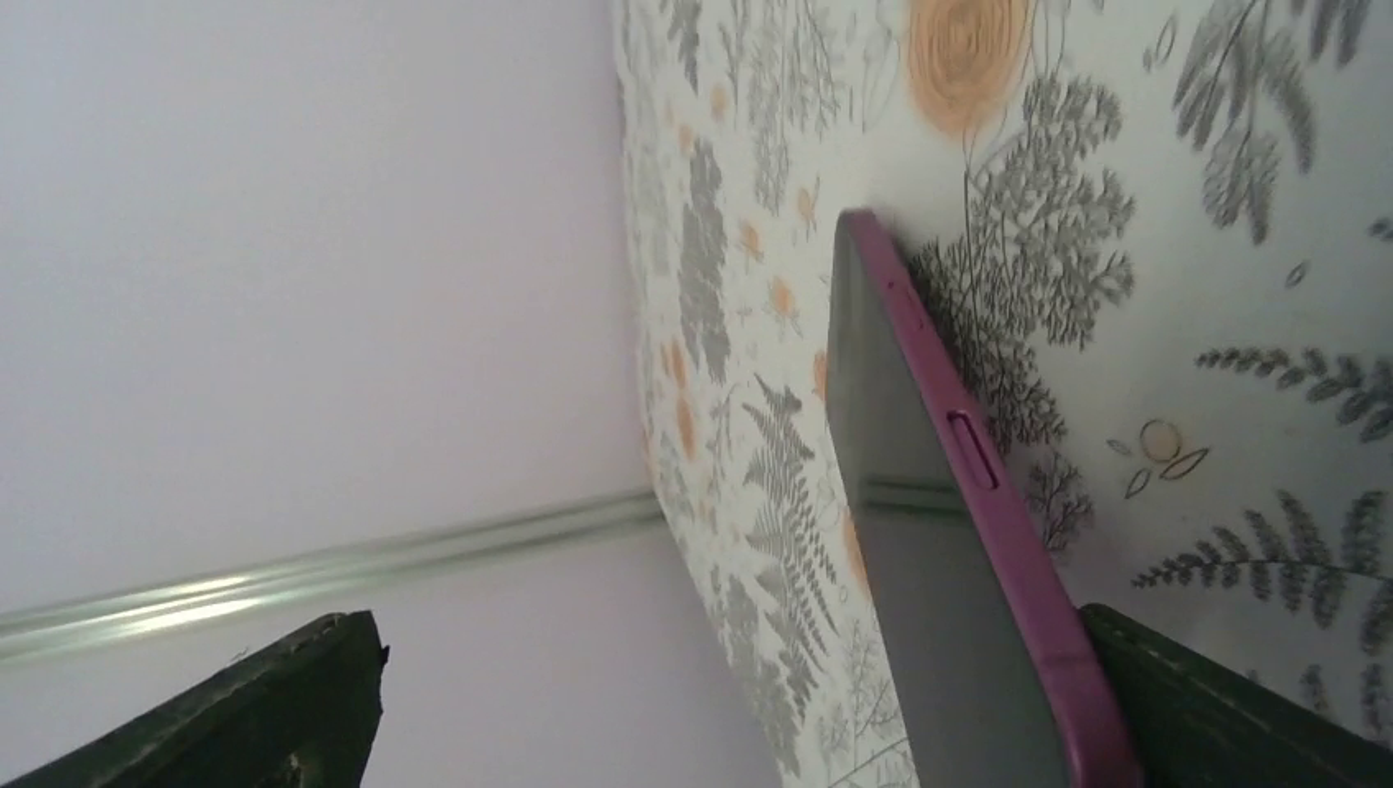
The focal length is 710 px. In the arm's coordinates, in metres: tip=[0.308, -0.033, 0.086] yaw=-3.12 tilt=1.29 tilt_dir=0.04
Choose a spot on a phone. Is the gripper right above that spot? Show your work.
Phone: pixel (1007, 705)
Where the gripper would land: (970, 590)
Gap right in the image ≈ 0.017 m
Gap up in the image ≈ -0.004 m
Image right, in the arm's axes = (cos(yaw), sin(yaw)) = (cos(-3.12), sin(-3.12)) = (-1.000, -0.022)
Image up, in the arm's axes = (-sin(yaw), cos(yaw)) = (0.022, -1.000)
Move = gap right × image right + gap up × image up = 0.017 × (-1.000, -0.022) + (-0.004) × (0.022, -1.000) = (-0.017, 0.004) m
Target = tip + move = (0.308, -0.033) + (-0.017, 0.004) = (0.291, -0.029) m
Length of the move = √((-0.017)² + 0.004²) = 0.017 m
Lined up (within 0.02 m)? 0.017 < 0.02, so yes
